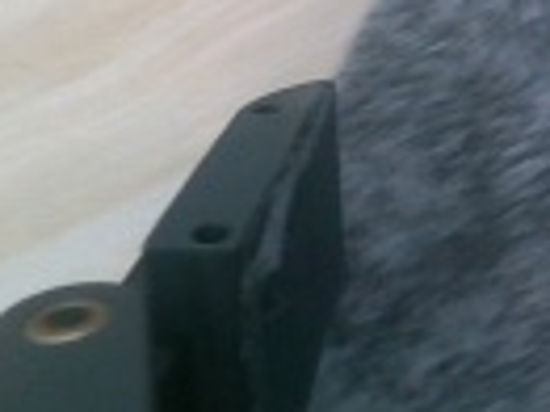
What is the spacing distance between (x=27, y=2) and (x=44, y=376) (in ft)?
0.399

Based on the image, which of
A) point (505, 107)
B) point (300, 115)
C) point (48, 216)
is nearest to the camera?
point (300, 115)

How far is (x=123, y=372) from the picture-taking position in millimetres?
67

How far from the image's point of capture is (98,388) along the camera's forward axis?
0.066 m

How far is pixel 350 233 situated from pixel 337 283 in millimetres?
23

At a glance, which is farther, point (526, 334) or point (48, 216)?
point (48, 216)

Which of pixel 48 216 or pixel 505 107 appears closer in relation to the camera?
pixel 505 107

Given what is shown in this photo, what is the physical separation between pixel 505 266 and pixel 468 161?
0.68 inches

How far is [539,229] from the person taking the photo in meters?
0.123

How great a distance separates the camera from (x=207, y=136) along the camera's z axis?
0.160 m

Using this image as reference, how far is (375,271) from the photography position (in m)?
0.124

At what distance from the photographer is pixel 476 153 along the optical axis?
130 millimetres

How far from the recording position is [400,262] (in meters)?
0.124

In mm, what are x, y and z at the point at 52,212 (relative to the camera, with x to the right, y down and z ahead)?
(-35, 0, 159)

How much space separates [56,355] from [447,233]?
0.067 meters

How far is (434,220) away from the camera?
0.126 metres

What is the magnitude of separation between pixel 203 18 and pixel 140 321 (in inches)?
4.16

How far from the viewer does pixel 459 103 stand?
135 millimetres

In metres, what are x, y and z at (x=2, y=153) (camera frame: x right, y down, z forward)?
(-0.044, -0.009, 0.165)

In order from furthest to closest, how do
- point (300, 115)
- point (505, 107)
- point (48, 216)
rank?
point (48, 216) > point (505, 107) > point (300, 115)

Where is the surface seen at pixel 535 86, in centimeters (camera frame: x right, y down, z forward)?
(3.9, -1.8, 13.4)
